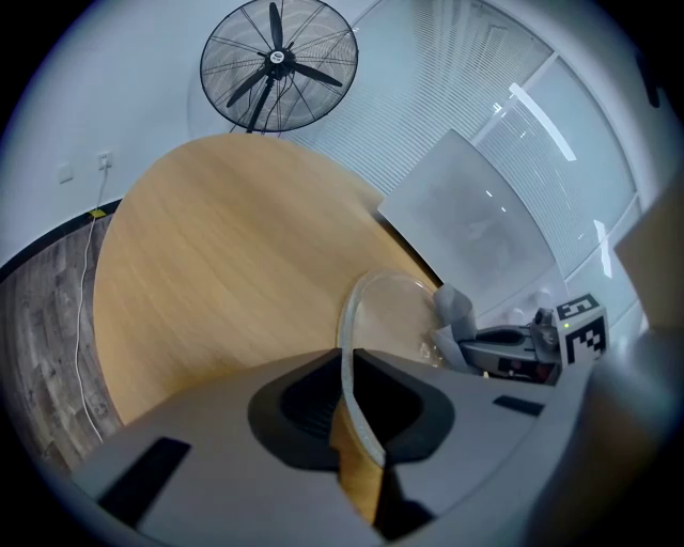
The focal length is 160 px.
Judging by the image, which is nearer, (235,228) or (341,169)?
(235,228)

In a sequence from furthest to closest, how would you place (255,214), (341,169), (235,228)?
(341,169)
(255,214)
(235,228)

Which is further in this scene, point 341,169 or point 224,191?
point 341,169

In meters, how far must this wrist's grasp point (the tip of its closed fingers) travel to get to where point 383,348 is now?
0.043

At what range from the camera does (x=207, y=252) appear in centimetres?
9.7

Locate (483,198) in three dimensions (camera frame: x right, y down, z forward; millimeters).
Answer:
(275, -146, 241)

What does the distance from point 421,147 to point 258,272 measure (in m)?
1.007

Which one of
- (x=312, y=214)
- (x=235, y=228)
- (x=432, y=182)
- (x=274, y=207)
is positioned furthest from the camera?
(x=432, y=182)

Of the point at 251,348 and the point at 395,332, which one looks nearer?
the point at 251,348

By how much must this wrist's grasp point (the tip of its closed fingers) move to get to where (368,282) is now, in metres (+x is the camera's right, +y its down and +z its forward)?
(0.019, -0.042, 0.065)

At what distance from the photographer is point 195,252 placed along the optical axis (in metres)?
0.090

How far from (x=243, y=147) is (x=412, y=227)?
1.258 feet

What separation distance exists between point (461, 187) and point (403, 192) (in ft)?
0.394

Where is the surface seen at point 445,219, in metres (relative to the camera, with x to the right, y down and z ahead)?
(0.212, -0.111, 0.296)

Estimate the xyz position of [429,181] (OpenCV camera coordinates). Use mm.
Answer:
(176, -188, 283)

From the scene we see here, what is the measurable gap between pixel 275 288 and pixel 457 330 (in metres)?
0.233

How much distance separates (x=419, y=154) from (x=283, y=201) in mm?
896

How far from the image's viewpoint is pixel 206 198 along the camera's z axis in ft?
0.399

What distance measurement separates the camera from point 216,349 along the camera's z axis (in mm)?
69

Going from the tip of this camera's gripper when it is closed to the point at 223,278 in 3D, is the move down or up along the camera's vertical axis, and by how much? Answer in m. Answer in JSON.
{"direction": "up", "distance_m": 0.049}

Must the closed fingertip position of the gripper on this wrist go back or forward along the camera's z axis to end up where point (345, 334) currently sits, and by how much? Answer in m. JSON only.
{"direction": "forward", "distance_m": 0.021}

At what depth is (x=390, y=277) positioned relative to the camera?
21.2cm

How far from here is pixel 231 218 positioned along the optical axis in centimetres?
12.7

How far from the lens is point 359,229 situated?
11.13 inches

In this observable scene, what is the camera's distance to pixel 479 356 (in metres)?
0.153

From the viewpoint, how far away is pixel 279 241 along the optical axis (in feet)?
0.485
